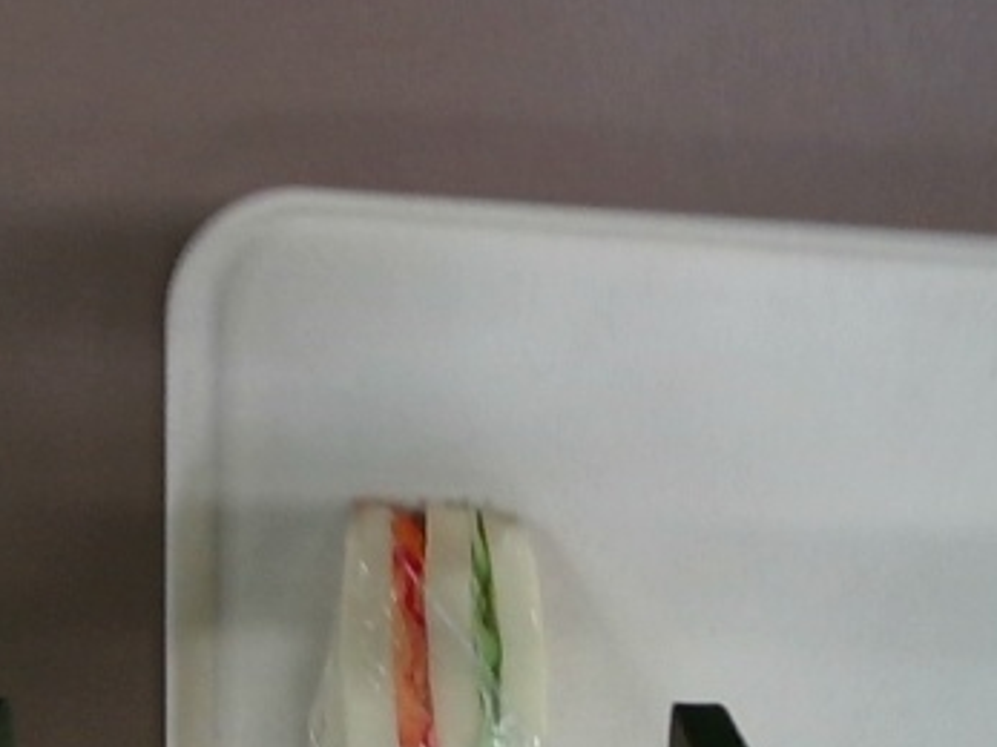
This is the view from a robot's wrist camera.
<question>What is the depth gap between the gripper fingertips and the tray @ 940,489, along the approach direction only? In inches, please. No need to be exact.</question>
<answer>Roughly 5 in.</answer>
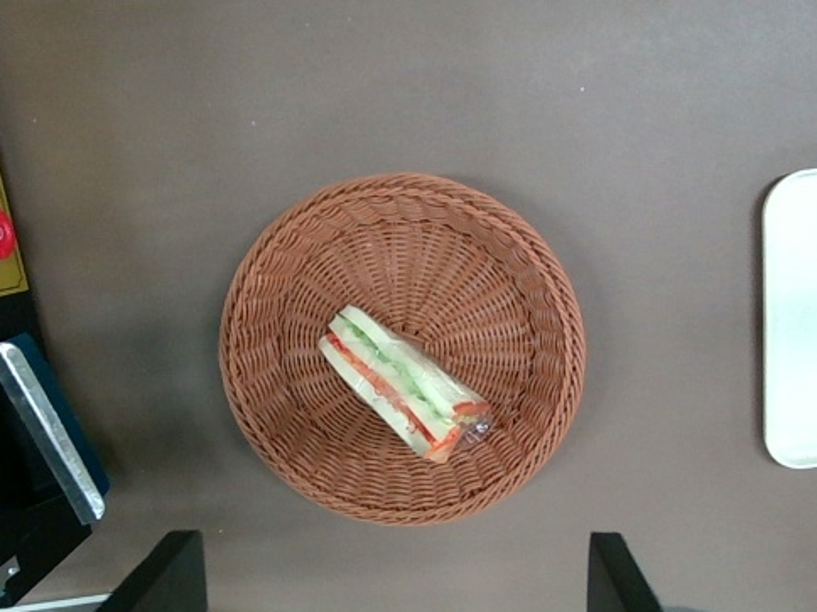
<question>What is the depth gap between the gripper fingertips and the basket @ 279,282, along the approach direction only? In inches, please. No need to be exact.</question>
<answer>Roughly 15 in.</answer>
